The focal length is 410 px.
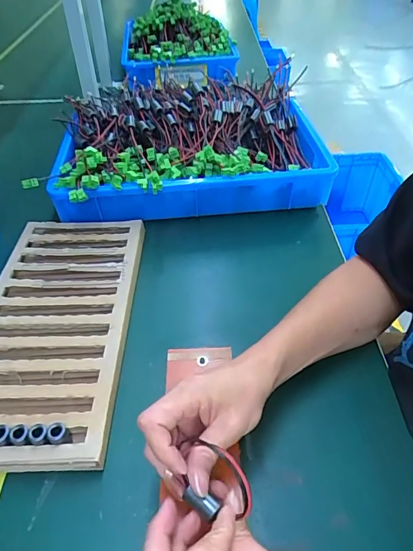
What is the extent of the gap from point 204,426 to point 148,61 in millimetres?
855

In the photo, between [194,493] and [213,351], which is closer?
[194,493]

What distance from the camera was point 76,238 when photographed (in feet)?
1.940

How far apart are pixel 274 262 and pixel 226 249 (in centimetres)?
7.3

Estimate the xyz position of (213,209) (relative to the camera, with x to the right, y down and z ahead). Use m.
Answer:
(0.010, -0.102, 0.641)

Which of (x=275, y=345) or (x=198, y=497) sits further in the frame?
(x=275, y=345)

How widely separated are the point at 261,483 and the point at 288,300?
0.233 metres

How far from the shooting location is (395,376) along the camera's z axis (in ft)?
1.411

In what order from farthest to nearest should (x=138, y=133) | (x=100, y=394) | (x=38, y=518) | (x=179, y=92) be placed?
(x=179, y=92) → (x=138, y=133) → (x=100, y=394) → (x=38, y=518)

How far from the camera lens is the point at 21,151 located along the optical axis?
3.039ft

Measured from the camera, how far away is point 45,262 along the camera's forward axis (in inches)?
21.74

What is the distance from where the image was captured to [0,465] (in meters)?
0.370

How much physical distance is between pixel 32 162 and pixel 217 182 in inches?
21.55

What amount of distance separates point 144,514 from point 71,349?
7.41 inches

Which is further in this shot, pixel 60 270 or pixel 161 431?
pixel 60 270

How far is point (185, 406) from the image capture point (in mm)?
324

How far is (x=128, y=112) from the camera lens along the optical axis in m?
0.689

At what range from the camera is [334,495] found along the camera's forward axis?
1.236 ft

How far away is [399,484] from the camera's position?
0.384m

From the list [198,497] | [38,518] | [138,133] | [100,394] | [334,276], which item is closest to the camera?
[198,497]

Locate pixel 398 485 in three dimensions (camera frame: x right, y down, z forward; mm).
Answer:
(179, 195, 383)

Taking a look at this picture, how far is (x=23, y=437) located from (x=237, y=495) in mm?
204

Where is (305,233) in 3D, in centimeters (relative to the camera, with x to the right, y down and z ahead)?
(15.0, -6.3, 62.5)
